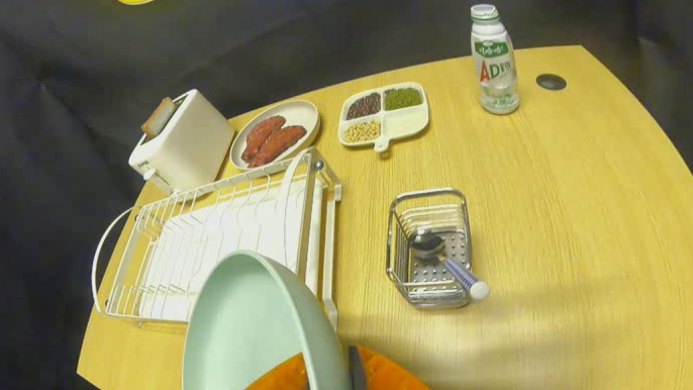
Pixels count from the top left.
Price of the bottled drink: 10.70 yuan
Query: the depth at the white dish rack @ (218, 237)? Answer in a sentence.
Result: Relative to the camera, the white dish rack @ (218, 237) sits at a depth of 50cm.
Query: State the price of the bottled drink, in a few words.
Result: 10.70 yuan
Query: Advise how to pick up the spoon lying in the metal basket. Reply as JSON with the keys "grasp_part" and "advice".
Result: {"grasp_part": "handle", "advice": "Grip the end of the handle that sticks out over the basket's rim and lift gently so the bowl of the spoon clears the wires."}
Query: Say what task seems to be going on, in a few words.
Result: placing a dish in the rack
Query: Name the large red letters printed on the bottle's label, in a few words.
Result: AD
